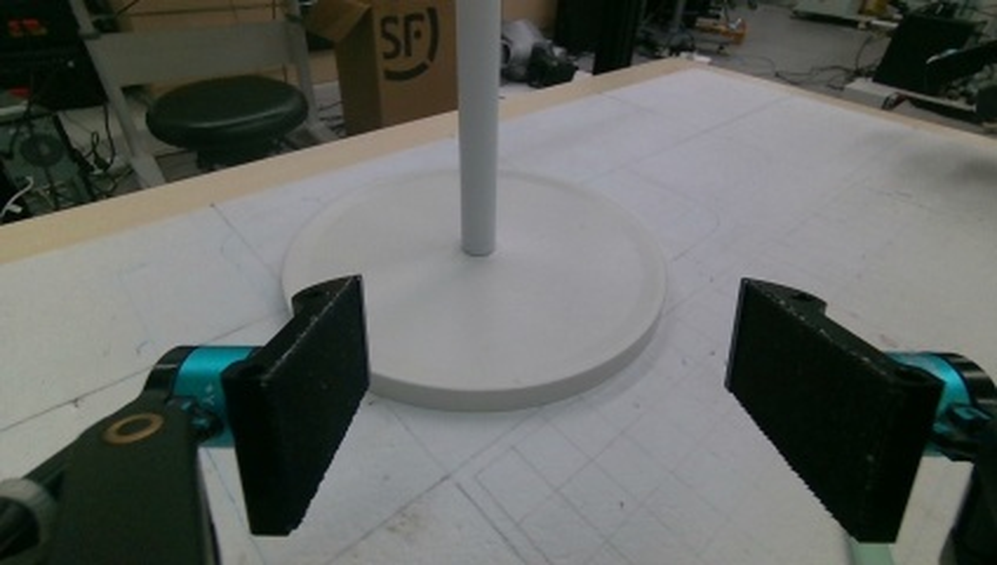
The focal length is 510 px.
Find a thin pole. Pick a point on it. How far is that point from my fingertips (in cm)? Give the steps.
Where the fingertips would meet: pixel (542, 316), depth ≈ 11.4 cm
Thin pole: pixel (478, 187), depth ≈ 25.9 cm
Forward = object depth - fingertip depth = 25.9 - 11.4 = 14.5 cm
Right of the fingertips ≈ -2.0 cm
Down from the fingertips ≈ -5.6 cm
Total distance = √(forward² + right² + down²) = √(14.5² + (-2.0)² + (-5.6)²) = 15.7 cm
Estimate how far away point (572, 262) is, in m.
0.284
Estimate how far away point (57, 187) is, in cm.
127.2
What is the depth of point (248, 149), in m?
1.012
